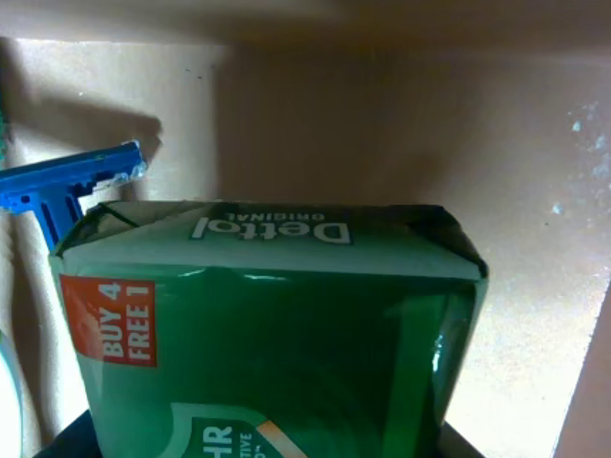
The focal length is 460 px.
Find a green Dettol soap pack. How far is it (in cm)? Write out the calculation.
Pixel: (270, 319)
Edge pixels: (77, 357), (462, 357)
Apparent size = 462 - 77 = 385 px
Real size ≈ 4.9 cm
Depth = focal length × real size / apparent size = 460 × 4.9 / 385 = 5.9 cm
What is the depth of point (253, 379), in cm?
5.8
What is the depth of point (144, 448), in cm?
6.3
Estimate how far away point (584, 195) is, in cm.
11.2
